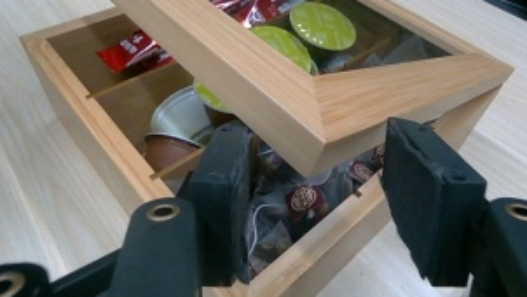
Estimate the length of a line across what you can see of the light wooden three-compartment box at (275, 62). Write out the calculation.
True span ≈ 30.1 cm
Edge pixels: (34, 62), (503, 62)
Span in the image = 503 - 34 = 469 px
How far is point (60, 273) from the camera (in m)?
0.22
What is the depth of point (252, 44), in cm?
12.8
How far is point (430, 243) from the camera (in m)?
0.07
